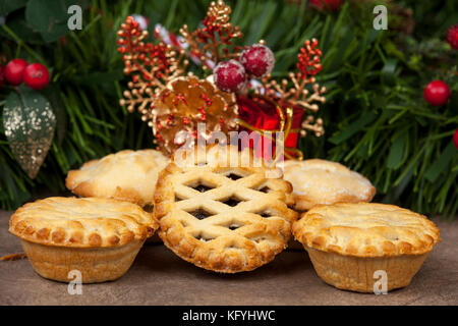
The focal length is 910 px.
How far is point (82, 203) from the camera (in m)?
0.44
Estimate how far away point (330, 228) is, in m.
0.41
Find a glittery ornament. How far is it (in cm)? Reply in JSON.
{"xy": [190, 112], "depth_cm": 46.9}
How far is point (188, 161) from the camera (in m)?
0.45
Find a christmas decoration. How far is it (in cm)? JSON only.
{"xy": [170, 91], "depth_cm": 46.6}
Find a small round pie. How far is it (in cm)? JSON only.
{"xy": [81, 236], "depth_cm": 40.3}
